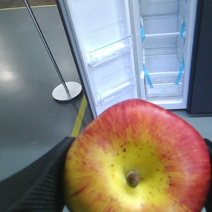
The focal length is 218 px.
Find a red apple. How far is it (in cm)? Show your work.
Pixel: (138, 159)
Opposite edges: (67, 155), (209, 155)
Apparent span = 209 - 67 = 142 px
Actual span ≈ 6.2 cm
Depth = focal length * actual span / apparent span = 218 * 6.2 / 142 = 9.5 cm
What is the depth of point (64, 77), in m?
2.303
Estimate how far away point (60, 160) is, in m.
0.093
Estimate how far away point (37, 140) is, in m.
1.671
